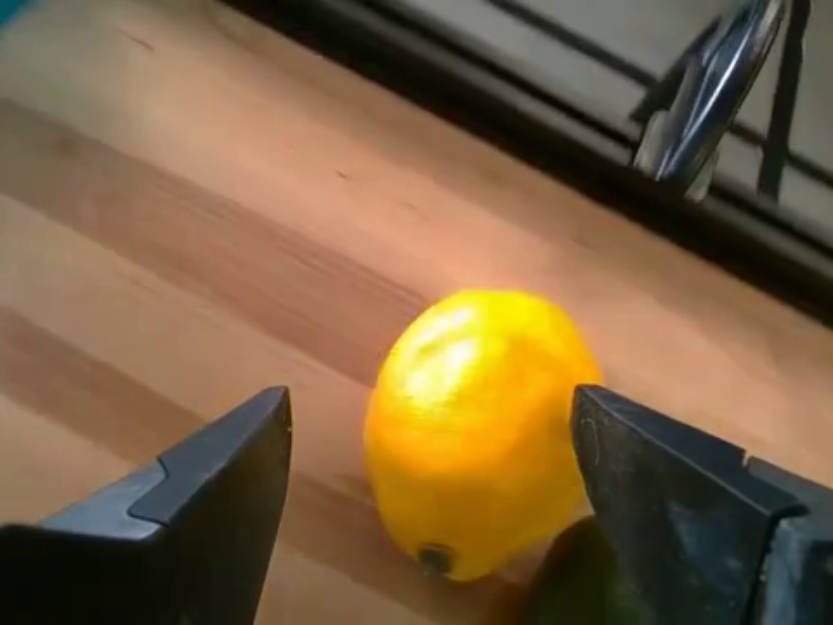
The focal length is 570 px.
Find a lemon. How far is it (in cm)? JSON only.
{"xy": [472, 467], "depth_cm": 10.8}
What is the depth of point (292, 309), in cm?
15.9
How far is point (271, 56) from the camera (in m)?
0.19
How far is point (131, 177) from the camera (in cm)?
16.5
